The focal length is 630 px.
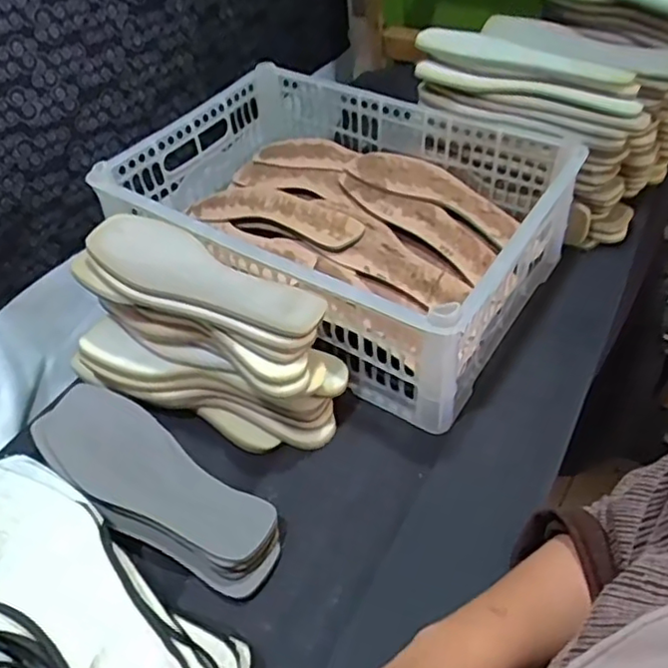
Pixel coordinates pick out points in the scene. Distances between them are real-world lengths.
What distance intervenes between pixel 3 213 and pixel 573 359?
2.277 feet

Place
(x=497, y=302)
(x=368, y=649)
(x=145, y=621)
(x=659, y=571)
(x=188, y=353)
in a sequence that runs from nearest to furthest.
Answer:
(x=659, y=571), (x=145, y=621), (x=368, y=649), (x=188, y=353), (x=497, y=302)

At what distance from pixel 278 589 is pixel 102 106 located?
65.5 centimetres

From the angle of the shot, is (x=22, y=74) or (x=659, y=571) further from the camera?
(x=22, y=74)

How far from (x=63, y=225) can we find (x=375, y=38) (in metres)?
0.712

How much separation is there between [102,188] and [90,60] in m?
0.225

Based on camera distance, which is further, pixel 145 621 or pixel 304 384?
pixel 304 384

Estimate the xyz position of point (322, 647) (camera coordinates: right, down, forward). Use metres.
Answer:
(-0.009, 0.235, 0.476)

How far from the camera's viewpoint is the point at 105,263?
1.856 feet

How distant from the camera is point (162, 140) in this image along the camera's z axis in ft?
2.455

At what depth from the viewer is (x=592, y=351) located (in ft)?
2.352

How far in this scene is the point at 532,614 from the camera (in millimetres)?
368

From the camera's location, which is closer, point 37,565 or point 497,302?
point 37,565

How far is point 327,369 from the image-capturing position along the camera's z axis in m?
0.585

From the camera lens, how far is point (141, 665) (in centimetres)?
40.4

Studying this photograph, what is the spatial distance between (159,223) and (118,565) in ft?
1.033

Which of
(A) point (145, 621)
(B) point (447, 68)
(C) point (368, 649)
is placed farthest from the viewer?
(B) point (447, 68)

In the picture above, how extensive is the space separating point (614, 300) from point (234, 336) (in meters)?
0.484

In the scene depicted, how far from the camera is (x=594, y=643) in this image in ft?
0.940

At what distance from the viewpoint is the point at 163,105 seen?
916 mm

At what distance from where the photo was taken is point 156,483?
0.565 m

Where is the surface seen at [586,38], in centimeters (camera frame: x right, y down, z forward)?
(31.1, -36.3, 78.0)

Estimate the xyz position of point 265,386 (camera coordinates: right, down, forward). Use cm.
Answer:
(-5.7, 4.4, 52.9)
